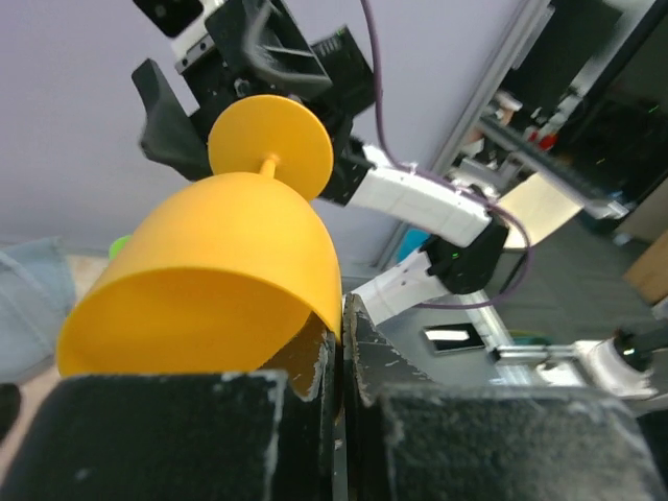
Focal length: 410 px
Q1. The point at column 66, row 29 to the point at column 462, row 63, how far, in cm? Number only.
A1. 62.8

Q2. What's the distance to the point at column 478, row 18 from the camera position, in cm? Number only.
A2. 67.9

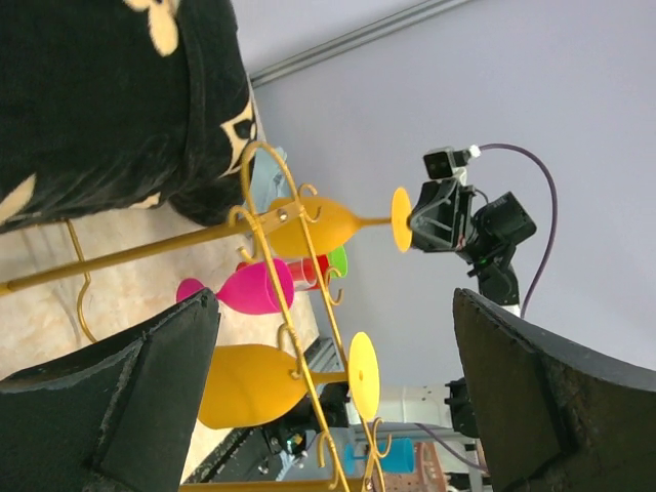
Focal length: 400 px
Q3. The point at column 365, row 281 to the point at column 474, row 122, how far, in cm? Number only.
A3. 47.5

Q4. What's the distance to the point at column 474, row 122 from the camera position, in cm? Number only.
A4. 92.3

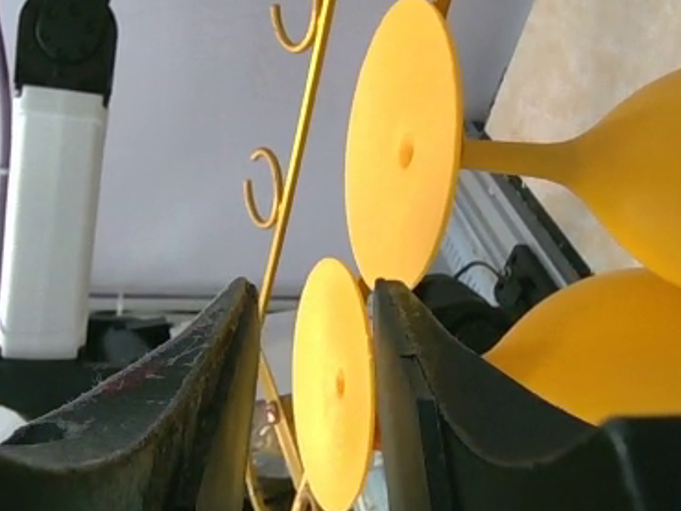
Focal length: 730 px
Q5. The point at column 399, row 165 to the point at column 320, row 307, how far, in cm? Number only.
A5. 7.0

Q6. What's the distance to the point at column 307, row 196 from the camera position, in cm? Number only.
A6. 85.7

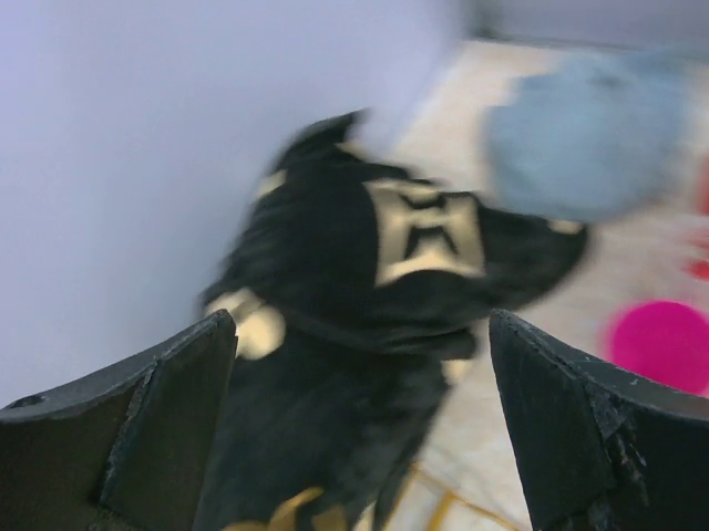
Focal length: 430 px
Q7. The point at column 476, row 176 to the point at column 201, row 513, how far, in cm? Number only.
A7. 55.2

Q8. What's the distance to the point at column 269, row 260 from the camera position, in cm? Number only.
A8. 47.3

